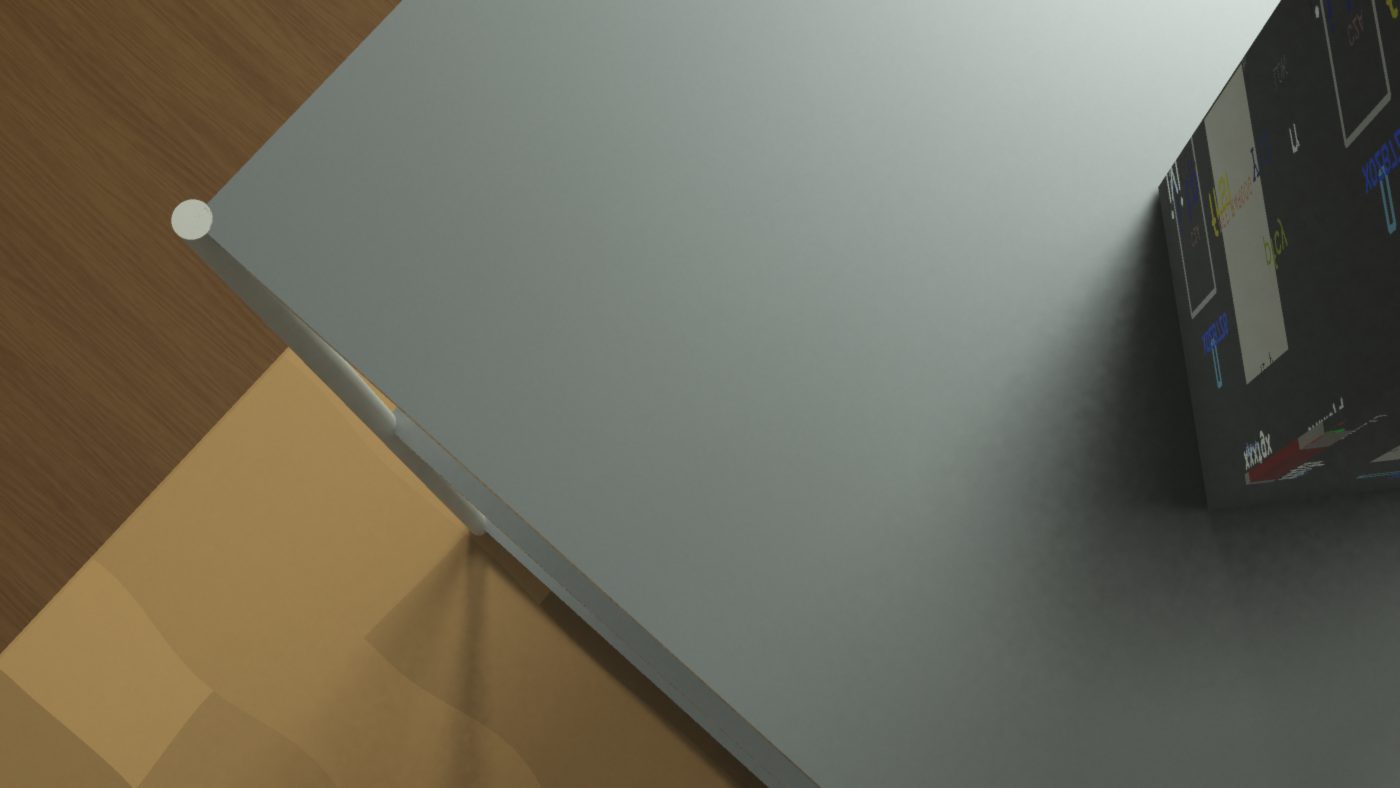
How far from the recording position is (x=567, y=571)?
2.245 feet

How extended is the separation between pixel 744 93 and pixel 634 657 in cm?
49.2

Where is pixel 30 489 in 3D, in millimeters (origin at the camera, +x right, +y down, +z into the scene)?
(-529, 75, 1788)

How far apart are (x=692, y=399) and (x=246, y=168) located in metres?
0.10

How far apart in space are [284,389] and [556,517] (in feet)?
1.75

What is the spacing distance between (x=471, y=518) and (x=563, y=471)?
0.46 metres

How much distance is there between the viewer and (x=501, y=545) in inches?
36.87

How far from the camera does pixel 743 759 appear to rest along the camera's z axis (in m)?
0.91

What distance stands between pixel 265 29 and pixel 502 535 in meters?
1.03

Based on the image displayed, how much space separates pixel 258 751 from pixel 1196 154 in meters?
0.61

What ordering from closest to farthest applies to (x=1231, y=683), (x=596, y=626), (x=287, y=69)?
(x=1231, y=683) < (x=596, y=626) < (x=287, y=69)

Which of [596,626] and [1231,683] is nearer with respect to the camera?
[1231,683]

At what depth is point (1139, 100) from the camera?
45.7cm

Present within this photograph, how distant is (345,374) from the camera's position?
60.9cm

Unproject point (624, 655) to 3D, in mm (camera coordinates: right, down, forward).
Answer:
(-31, 106, 920)

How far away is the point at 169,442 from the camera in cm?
179.2

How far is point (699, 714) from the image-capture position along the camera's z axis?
3.003 feet

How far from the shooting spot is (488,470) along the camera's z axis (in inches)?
17.54

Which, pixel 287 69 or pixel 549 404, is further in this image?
pixel 287 69

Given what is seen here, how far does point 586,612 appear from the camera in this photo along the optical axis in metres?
0.92

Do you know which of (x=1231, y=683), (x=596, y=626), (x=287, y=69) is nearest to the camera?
(x=1231, y=683)

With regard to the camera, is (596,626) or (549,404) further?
(596,626)

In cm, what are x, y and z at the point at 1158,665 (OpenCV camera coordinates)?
(8.8, 5.2, 43.6)
